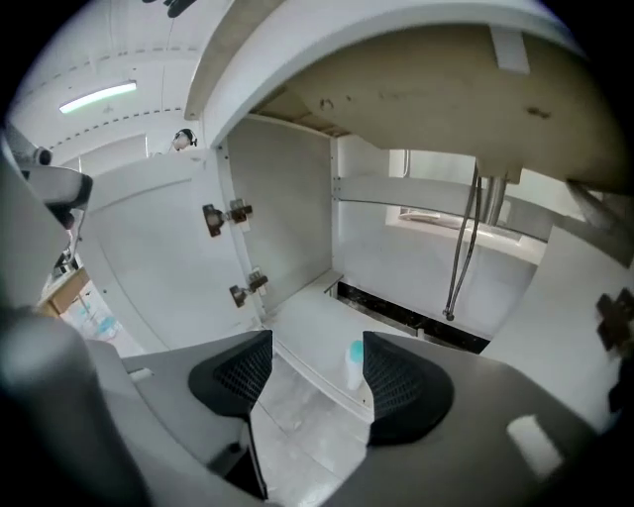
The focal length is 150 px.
Which is closer to the camera if you compare the spot at x=369, y=249 and the cabinet floor near x=308, y=318? Tell me briefly. The cabinet floor near x=308, y=318.
How distant is the spot at x=290, y=167 from the cabinet floor near x=308, y=318? Answer in a sentence. The distance is about 42.1 cm.
How much greater is the camera distance to the spot at x=354, y=151 than to the spot at x=290, y=167? Tell me briefly. Around 9.4 cm, I think.
What distance is the spot at x=327, y=225 from the camera at? Tell me briefly. About 56.1 cm from the camera.
Compare the depth of the spot at x=364, y=159 and the spot at x=407, y=286. Which is farther? Answer in a sentence. The farther one is the spot at x=407, y=286.
How far apart, point to point, are the spot at x=369, y=249 and the spot at x=355, y=249? Tell me briefly. Just about 6.8 cm.
Estimate the distance between the camera and the spot at x=355, y=249. Tell me briefly. Looks like 62.8 cm.
